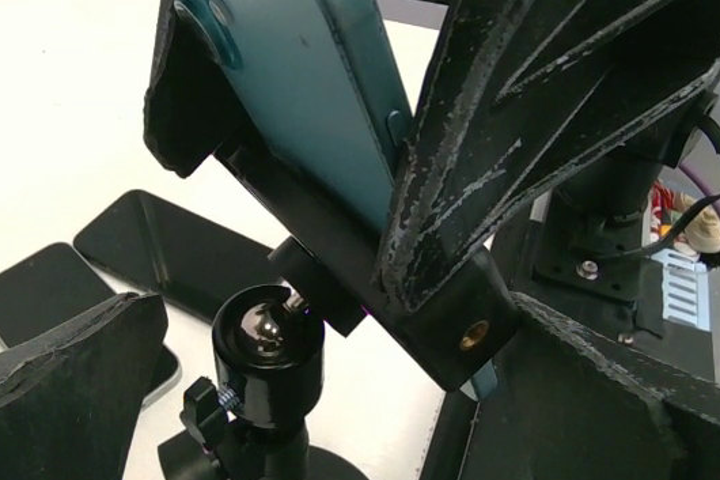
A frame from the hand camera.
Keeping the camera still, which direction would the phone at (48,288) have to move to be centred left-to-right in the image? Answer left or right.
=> right
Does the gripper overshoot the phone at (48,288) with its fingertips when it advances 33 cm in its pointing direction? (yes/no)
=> yes
